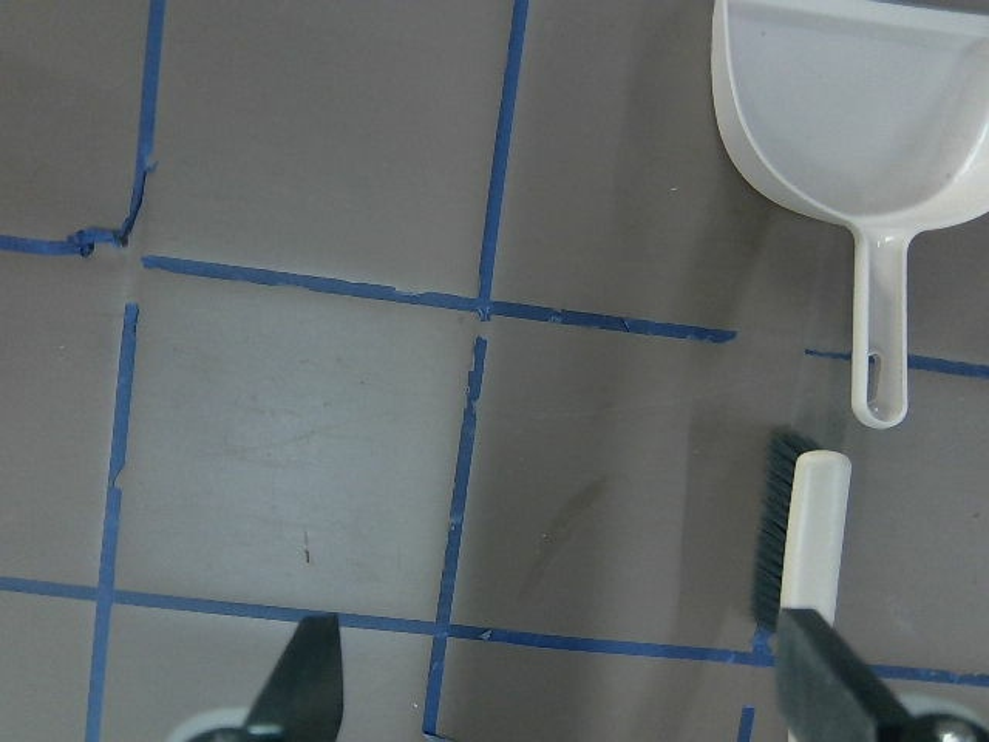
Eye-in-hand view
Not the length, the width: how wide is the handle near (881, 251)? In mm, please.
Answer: The width of the handle near (881, 251) is 33 mm.
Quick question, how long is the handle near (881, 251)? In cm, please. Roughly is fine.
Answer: The true length of the handle near (881, 251), not its pixel size, is 13 cm.
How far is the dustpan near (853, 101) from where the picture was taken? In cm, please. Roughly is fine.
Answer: The depth of the dustpan near (853, 101) is 51 cm.
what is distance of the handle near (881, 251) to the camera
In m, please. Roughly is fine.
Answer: From the viewpoint of this photo, the handle near (881, 251) is 0.46 m away.
